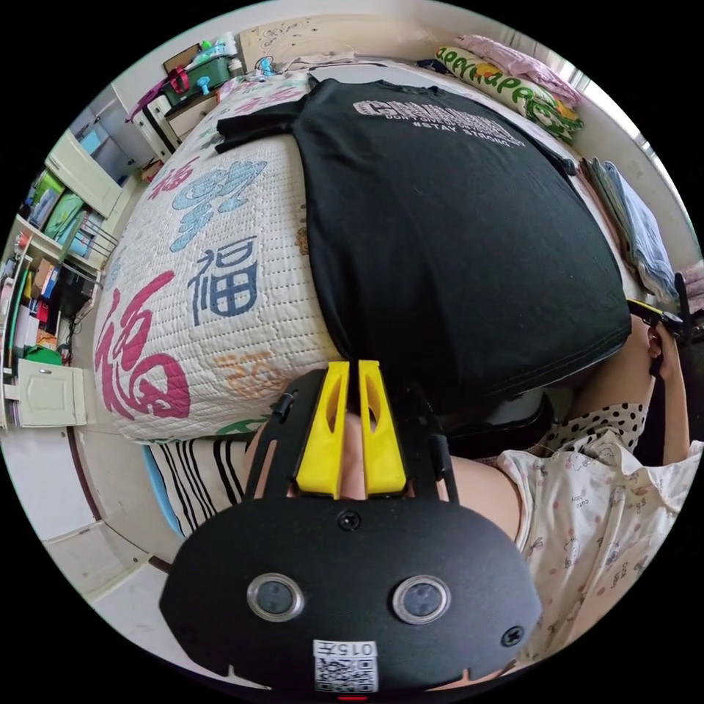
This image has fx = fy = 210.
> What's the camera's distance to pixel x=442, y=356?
Approximately 22.9 cm
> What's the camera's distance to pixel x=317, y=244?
Approximately 24.0 cm
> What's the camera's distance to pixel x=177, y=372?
Approximately 24.5 cm
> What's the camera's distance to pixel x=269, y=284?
Approximately 24.5 cm
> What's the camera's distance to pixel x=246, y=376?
Approximately 26.9 cm
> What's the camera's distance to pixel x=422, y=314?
Approximately 23.2 cm
